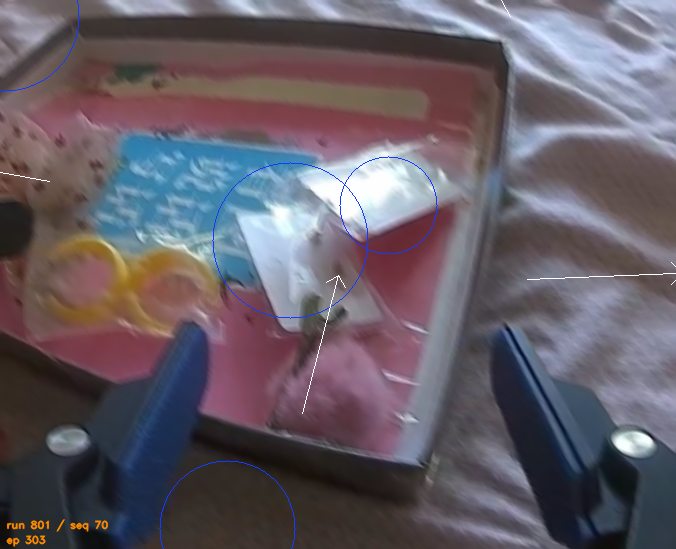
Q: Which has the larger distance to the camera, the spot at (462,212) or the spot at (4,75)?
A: the spot at (4,75)
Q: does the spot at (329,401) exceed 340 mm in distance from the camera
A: no
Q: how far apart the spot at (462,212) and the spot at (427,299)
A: around 49 mm
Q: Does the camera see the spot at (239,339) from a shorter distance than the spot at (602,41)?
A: yes
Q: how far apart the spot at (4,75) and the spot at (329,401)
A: around 296 mm
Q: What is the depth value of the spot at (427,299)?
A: around 206 mm
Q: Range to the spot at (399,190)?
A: around 207 mm
